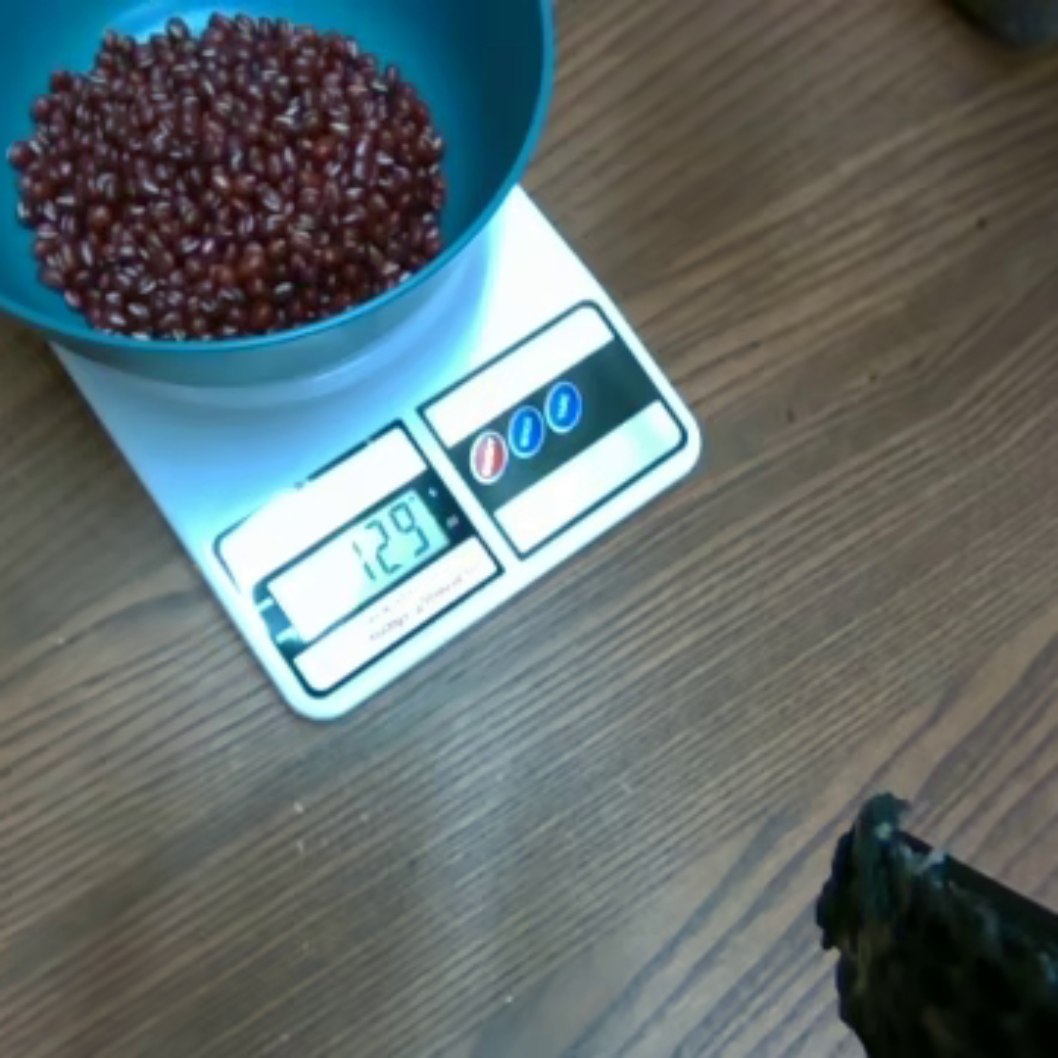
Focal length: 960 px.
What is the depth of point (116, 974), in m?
0.267
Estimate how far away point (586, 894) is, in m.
0.277
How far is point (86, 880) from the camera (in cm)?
27.2
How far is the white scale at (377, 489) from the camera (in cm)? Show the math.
Actual size: about 15.1 cm
Edge pixels: (186, 545), (589, 276)
Size in the image = sqrt((589 - 186)^2 + (545 - 276)^2) = 485 px
Distance = focal length * actual size / size in the image = 960 * 15.1 / 485 = 29.9 cm
